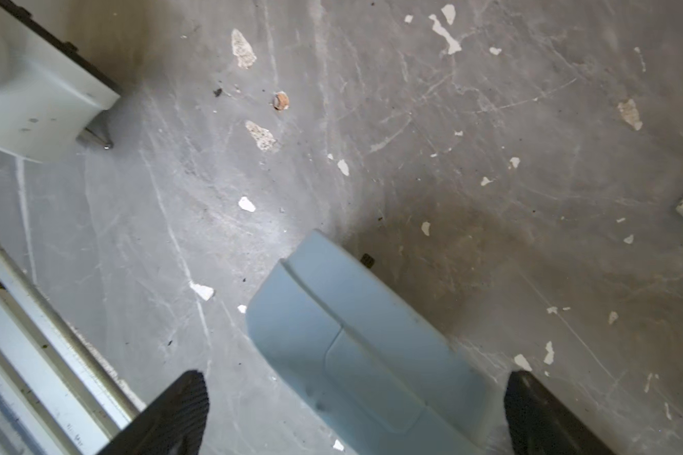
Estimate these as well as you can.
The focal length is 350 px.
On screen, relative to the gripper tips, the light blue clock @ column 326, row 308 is higher.
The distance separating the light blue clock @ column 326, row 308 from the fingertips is 2.1 cm.
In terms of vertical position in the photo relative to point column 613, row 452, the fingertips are further up.
